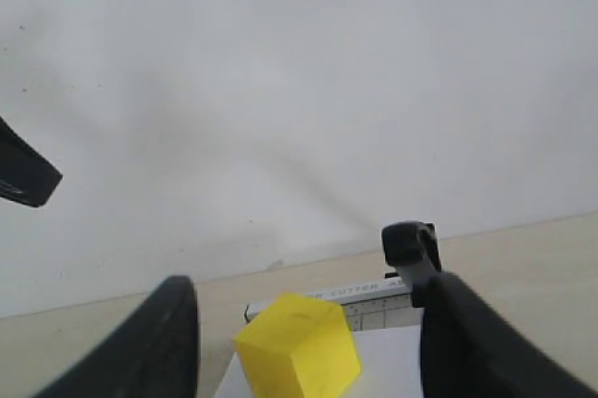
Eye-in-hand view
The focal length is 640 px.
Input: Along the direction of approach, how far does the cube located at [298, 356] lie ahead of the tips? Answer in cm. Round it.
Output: 26 cm
